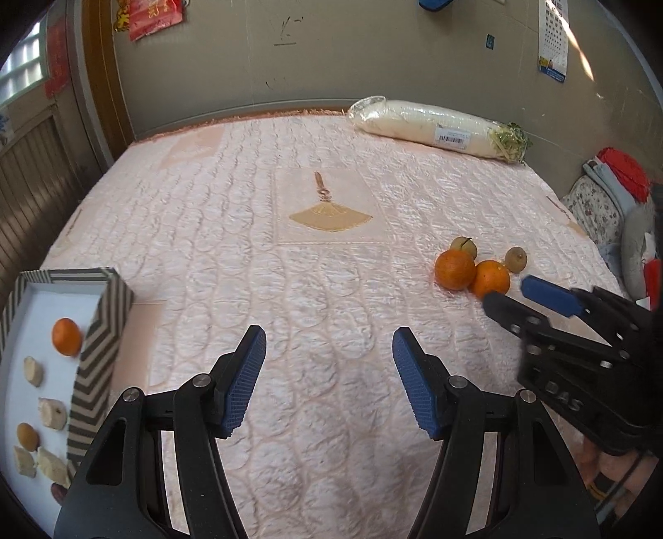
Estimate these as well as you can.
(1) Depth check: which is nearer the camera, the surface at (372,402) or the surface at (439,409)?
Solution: The surface at (439,409)
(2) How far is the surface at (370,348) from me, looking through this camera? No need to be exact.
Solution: 16 centimetres
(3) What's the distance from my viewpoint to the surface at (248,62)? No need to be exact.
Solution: 44 centimetres
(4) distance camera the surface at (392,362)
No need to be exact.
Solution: 15 centimetres
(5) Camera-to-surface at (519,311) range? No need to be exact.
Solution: 12 centimetres
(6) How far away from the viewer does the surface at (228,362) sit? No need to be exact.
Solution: 9 centimetres
